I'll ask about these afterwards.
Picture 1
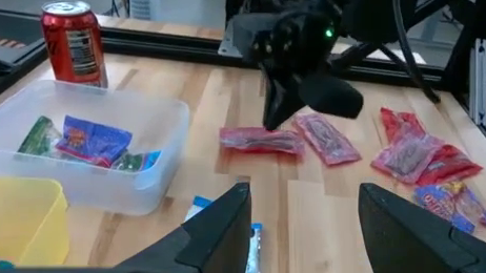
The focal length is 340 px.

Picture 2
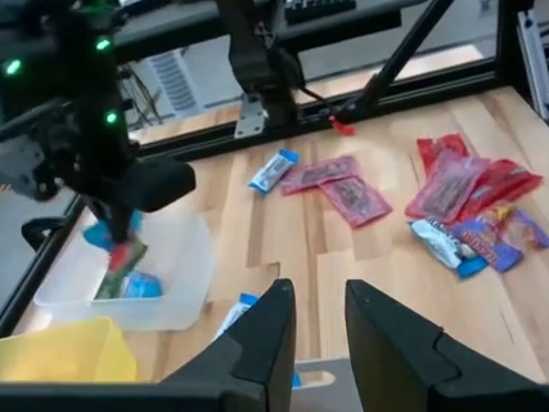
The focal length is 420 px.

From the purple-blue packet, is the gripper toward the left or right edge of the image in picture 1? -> right
